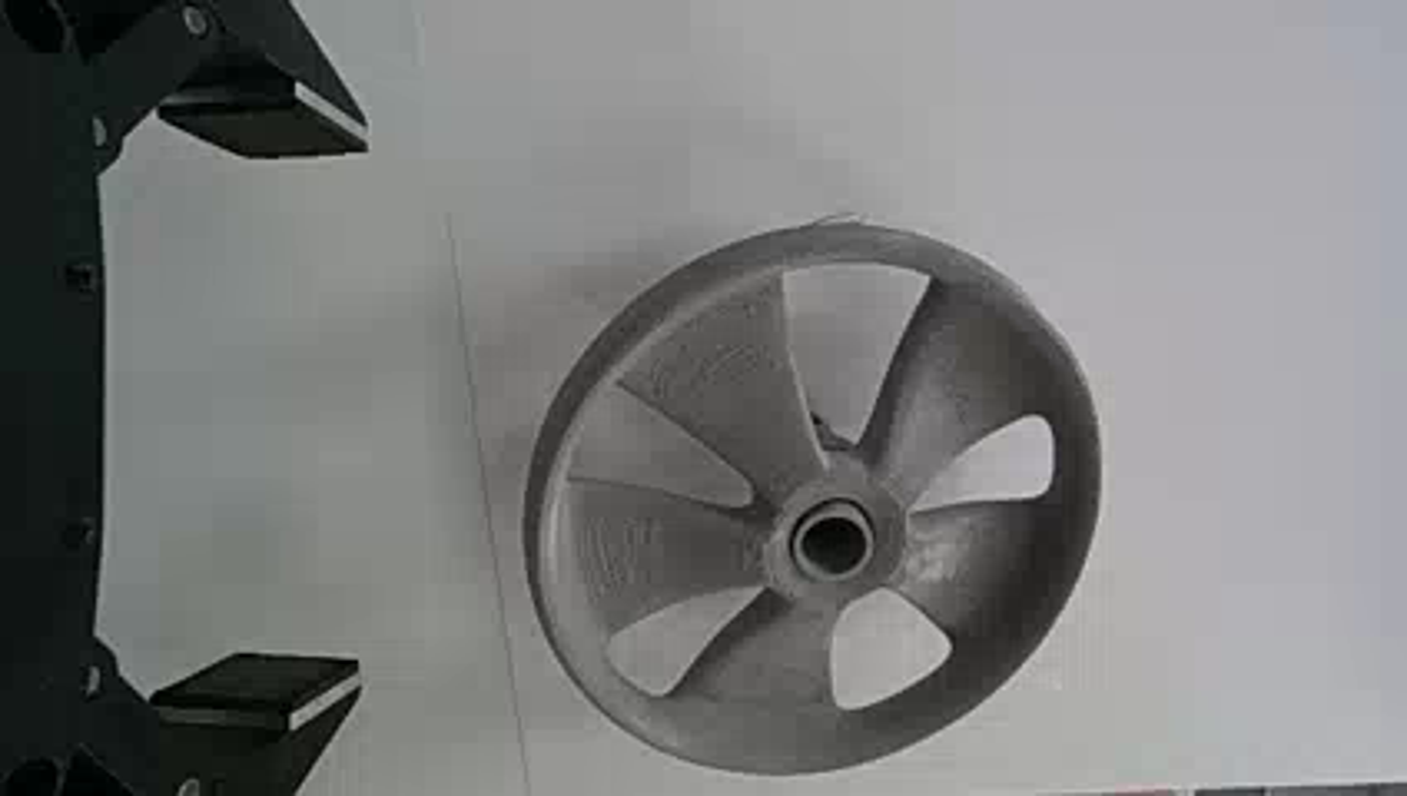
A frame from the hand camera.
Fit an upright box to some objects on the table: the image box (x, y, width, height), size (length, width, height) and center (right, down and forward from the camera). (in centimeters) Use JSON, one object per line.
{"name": "gray plastic fan wheel", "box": [524, 222, 578, 551], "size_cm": [28.2, 27.0, 13.3], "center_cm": [6.0, 5.2, 38.1]}

